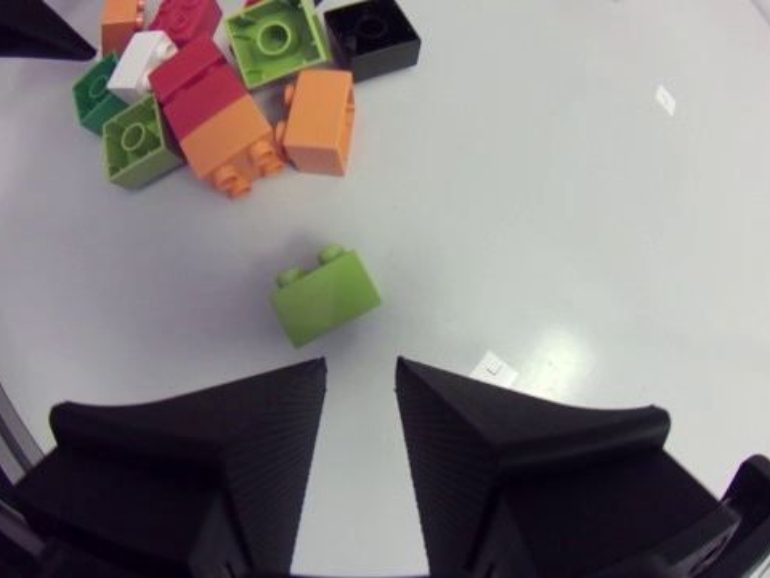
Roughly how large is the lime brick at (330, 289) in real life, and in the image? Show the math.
True size ≈ 3.1 cm
Opposite edges: (278, 318), (365, 270)
Size in pixels = √((365 - 278)² + (318 - 270)²) = 99 px
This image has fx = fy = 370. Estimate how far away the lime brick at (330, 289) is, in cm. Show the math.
Distance = focal length · true size / size in pixels = 370 · 3.1 / 99 = 11.6 cm
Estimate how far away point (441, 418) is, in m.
0.070
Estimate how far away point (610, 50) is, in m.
0.148
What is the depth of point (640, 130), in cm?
14.5
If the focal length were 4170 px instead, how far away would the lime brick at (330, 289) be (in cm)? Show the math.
Distance = focal length · true size / size in pixels = 4170 · 3.1 / 99 = 130.6 cm
